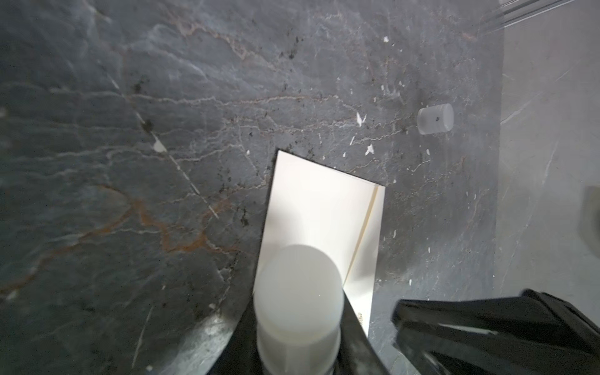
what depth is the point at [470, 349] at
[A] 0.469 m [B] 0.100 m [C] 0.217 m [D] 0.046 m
B
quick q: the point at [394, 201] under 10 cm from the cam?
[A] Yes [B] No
B
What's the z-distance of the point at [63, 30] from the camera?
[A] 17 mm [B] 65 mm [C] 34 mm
B
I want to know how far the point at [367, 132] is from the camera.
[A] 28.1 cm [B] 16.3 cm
B
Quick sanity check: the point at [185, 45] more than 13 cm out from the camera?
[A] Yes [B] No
B
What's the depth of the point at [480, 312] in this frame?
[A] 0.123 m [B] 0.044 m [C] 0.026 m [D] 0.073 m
A
